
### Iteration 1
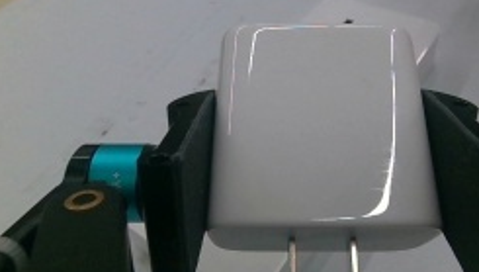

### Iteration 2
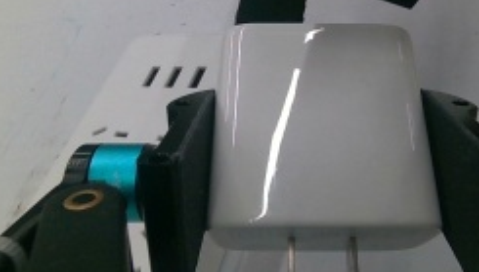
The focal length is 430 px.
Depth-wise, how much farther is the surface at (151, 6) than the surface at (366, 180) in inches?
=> By about 9.4 inches.
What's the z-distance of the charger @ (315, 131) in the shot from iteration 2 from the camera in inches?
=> 3.2 inches from the camera.
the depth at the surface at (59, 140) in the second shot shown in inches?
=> Looks like 10.6 inches.
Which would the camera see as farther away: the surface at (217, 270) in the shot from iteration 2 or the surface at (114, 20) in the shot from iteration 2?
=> The surface at (114, 20) in the shot from iteration 2, I'd say.
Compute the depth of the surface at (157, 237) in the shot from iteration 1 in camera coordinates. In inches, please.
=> Close to 2.8 inches.
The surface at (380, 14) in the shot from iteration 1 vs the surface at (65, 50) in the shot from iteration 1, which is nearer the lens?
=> The surface at (380, 14) in the shot from iteration 1 is nearer the lens.
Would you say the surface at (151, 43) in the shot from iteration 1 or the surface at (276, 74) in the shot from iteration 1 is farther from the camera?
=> The surface at (151, 43) in the shot from iteration 1 is further.
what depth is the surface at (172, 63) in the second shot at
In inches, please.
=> I'd estimate 8.5 inches.
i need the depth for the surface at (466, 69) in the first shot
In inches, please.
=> Estimated at 11.0 inches.
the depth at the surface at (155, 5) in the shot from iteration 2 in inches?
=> 12.4 inches, roughly.
